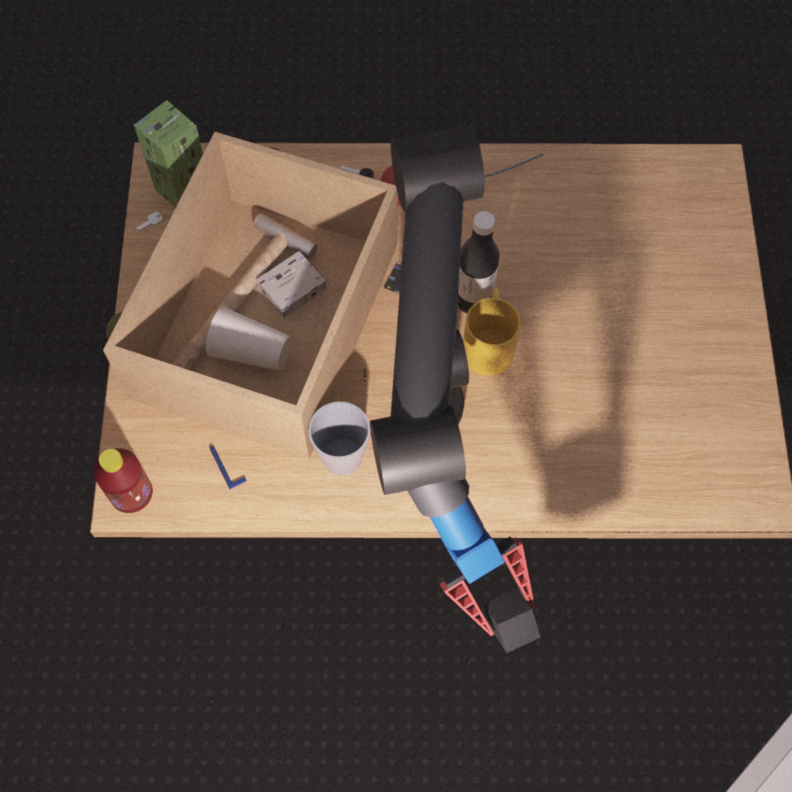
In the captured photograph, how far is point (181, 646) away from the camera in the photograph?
235.4 centimetres

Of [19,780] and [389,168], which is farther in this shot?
[19,780]

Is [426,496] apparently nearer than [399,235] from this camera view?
Yes

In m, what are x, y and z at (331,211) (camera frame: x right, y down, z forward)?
(-0.104, -0.297, 1.842)

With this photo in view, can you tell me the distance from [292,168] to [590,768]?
4.294 feet

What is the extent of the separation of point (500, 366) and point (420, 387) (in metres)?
0.590

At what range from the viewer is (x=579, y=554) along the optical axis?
243.7 centimetres

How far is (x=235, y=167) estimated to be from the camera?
1.824 metres

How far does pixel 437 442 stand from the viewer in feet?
3.874

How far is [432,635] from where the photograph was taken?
7.761 ft

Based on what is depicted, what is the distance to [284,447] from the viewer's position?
1.727 m

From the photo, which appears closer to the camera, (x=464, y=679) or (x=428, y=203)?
(x=428, y=203)

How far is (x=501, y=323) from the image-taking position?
5.879 feet

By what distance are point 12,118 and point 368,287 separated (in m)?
1.555

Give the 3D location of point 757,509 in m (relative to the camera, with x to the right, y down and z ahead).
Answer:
(0.538, 0.169, 1.706)

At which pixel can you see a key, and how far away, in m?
(151,220), 1.904 m

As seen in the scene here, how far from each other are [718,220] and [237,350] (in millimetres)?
827

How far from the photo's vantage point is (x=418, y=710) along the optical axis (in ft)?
7.558
